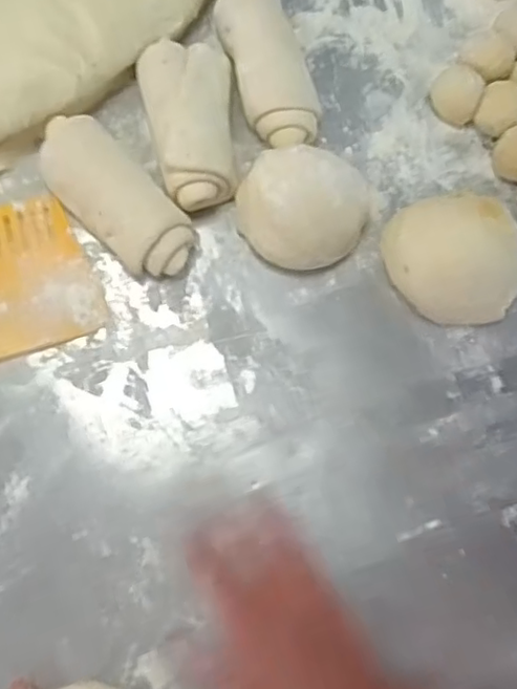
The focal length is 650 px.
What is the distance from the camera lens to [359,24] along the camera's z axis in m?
0.571

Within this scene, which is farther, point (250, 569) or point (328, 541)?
point (328, 541)

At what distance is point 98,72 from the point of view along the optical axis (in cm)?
50.3

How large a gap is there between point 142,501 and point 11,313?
168mm

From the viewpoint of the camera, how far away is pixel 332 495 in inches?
19.38

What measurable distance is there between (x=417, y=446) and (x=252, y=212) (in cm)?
21.0

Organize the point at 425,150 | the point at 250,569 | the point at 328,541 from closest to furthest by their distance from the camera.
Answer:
the point at 250,569 < the point at 328,541 < the point at 425,150

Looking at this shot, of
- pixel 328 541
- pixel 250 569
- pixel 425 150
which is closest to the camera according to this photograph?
pixel 250 569

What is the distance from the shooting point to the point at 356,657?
43.5 centimetres

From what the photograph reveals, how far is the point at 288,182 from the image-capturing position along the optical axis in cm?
46.5

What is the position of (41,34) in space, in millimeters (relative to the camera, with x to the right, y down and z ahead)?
(-177, -252, 489)

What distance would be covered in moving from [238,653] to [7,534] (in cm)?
17.3

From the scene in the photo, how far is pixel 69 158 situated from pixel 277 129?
167 mm

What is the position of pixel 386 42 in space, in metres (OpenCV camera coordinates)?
(0.118, -0.277, 0.570)

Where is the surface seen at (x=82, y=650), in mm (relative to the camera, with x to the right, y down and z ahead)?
(-115, 193, 458)

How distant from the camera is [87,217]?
49.0 centimetres

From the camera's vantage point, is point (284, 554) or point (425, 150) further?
point (425, 150)

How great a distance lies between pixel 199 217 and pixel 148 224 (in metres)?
0.062

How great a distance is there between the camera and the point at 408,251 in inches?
19.31

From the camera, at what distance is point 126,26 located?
1.646 feet

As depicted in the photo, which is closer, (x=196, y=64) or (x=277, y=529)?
(x=277, y=529)

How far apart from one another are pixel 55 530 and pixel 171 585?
0.288ft

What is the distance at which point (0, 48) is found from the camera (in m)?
0.484
